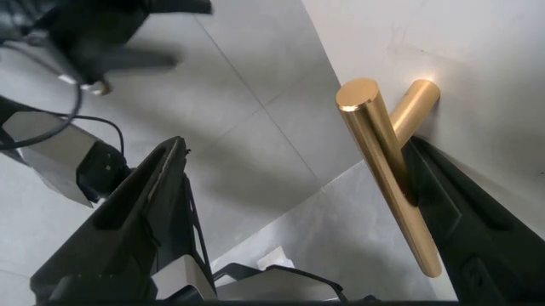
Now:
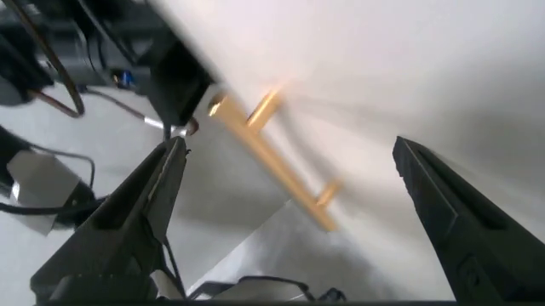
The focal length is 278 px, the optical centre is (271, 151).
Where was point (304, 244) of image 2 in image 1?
[338, 235]
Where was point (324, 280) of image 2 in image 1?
[357, 281]
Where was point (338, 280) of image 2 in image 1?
[371, 281]
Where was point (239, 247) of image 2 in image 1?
[268, 227]
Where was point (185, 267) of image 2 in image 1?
[211, 240]
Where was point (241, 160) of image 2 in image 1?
[280, 139]
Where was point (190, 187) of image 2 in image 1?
[223, 163]
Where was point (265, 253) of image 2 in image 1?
[294, 238]
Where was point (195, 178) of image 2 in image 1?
[229, 155]
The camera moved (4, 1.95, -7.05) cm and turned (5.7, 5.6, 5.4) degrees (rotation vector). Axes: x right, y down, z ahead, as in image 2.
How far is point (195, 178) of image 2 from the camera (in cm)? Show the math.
Same point in image 1: (229, 155)
Lens distortion: small
Corrected for the turn = (229, 155) rotated by (-5.7, -5.6, -5.4) degrees = (202, 188)
Parallax in y = 188 - 178 = 10 px
Pixels from centre = 188 - 151 = 37 px
Depth = (focal length * move down - pixels from centre * move ahead) / parallax = (278 * 1.95 - 37 * (-7.05)) / 10 = (542.1 - (-260.85)) / 10 = 802.95 / 10 = 80.3 cm
